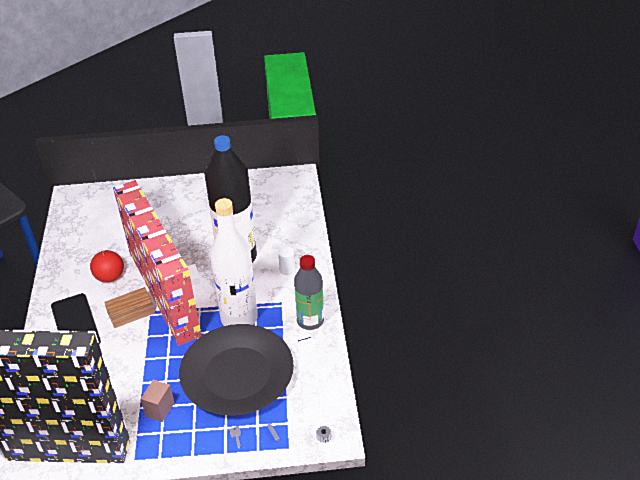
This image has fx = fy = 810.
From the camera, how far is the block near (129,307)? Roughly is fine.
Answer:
1.6 meters.
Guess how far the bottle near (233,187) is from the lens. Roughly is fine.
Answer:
1.6 meters.
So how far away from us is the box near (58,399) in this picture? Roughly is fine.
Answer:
1.3 meters.
